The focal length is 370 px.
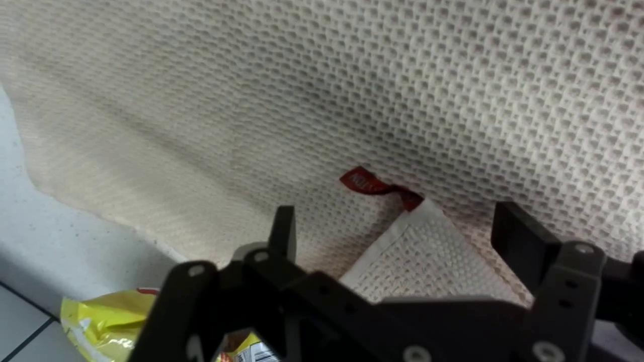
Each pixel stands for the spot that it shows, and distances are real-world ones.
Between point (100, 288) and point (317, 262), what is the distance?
23.9 centimetres

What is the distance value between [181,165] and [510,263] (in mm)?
181

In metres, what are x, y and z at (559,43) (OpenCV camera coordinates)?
(0.082, -0.047, 0.129)

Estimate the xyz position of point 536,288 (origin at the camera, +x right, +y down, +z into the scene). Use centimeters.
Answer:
(7.3, 3.9, 12.7)

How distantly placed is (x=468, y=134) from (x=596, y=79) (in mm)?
47

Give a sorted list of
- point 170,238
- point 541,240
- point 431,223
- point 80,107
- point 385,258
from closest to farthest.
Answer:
1. point 541,240
2. point 431,223
3. point 385,258
4. point 80,107
5. point 170,238

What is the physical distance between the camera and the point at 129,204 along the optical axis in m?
0.260

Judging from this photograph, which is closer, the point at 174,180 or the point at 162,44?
the point at 162,44

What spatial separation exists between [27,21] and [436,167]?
234 millimetres

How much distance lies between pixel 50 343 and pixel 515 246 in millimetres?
456

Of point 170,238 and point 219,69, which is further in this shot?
point 170,238

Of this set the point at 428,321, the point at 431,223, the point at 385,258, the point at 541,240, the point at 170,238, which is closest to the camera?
the point at 428,321

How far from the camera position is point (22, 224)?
1.068ft

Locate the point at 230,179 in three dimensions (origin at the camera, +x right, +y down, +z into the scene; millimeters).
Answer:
(-55, 1, 213)

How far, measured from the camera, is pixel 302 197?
0.202m

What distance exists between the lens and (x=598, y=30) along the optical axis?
0.407 ft

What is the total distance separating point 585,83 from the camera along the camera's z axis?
133mm

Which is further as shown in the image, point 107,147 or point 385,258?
point 107,147

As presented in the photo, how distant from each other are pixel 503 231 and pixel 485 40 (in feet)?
0.246

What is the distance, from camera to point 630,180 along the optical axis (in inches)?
5.67

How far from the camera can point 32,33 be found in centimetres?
20.7

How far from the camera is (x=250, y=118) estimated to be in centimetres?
18.6

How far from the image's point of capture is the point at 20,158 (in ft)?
0.905
